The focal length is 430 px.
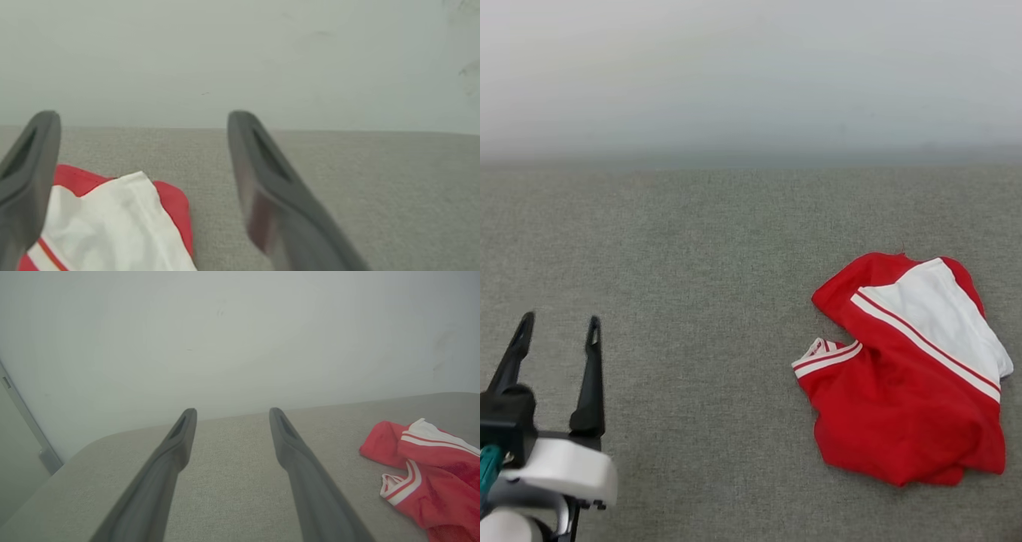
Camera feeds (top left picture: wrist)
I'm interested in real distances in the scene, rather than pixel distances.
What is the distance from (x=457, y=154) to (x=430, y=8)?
0.231 meters

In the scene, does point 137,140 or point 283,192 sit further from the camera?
point 137,140

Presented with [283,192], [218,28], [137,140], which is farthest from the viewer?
[218,28]

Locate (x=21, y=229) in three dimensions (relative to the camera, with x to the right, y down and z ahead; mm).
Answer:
(-42, 19, 77)

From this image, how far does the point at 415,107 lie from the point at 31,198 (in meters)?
0.667

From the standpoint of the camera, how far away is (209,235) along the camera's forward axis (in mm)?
322

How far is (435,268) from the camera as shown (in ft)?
1.055

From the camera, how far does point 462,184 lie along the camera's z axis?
423 millimetres

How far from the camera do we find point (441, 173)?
0.436 m

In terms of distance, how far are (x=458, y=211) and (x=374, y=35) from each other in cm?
31.1

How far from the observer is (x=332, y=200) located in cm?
37.8

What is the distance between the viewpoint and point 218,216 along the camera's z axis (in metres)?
0.341

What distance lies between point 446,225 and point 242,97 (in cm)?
34.7

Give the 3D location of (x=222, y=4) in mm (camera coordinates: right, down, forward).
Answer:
(-24, -181, 585)

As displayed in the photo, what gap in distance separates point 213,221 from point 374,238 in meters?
0.116

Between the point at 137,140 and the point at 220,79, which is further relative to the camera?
the point at 220,79

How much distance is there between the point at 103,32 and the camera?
587 millimetres

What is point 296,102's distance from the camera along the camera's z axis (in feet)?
2.171

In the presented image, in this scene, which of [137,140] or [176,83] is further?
[176,83]

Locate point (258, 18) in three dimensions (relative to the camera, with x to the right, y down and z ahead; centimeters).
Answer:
(2.6, -16.3, 59.9)

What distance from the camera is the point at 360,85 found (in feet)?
2.153

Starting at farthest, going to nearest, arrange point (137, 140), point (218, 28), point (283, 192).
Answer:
point (218, 28)
point (137, 140)
point (283, 192)

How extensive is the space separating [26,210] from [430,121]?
688 millimetres
